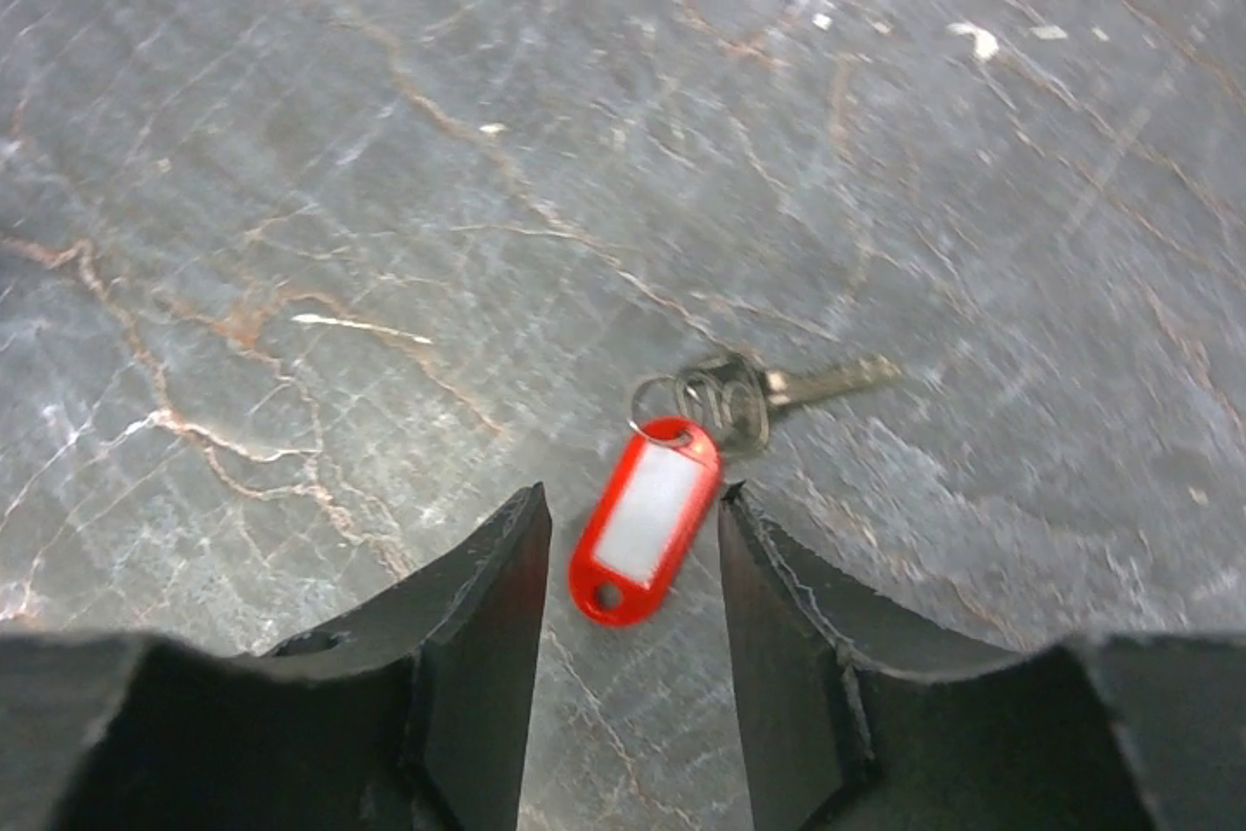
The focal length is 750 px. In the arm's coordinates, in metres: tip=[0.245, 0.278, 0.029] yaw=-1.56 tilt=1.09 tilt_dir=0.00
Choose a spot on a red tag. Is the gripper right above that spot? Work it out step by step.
Red tag: pixel (661, 489)
Going straight down, the gripper lands at: (631, 507)
Error right in the picture ≈ 0.006 m
Error up in the picture ≈ 0.004 m
Picture right, in the arm's axes = (cos(yaw), sin(yaw)) = (cos(-1.56), sin(-1.56)) = (0.011, -1.000)
Picture up, in the arm's axes = (-sin(yaw), cos(yaw)) = (1.000, 0.011)
Move = error right × picture right + error up × picture up = 0.006 × (0.011, -1.000) + 0.004 × (1.000, 0.011) = (0.004, -0.006) m
Goal = tip + move = (0.245, 0.278) + (0.004, -0.006) = (0.249, 0.272) m
Length of the move = √(0.004² + (-0.006)²) = 0.007 m
Lined up (within 0.02 m)? 0.007 < 0.02, so yes
